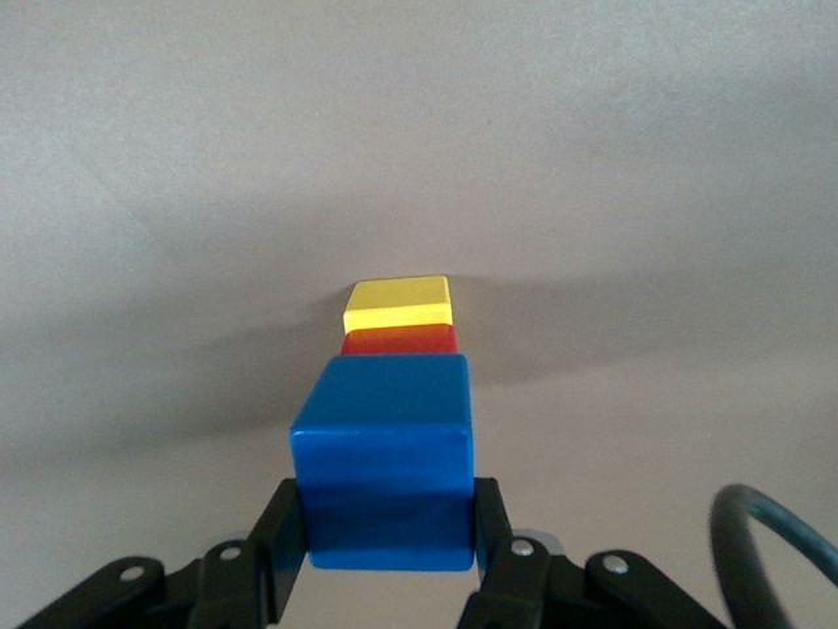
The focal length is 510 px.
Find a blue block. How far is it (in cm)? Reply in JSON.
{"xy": [382, 452], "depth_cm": 13.5}
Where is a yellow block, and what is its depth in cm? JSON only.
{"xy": [397, 305], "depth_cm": 23.3}
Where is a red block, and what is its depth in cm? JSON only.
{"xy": [400, 342], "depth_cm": 21.6}
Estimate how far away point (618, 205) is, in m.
0.260
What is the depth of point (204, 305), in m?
0.281
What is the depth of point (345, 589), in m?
0.355
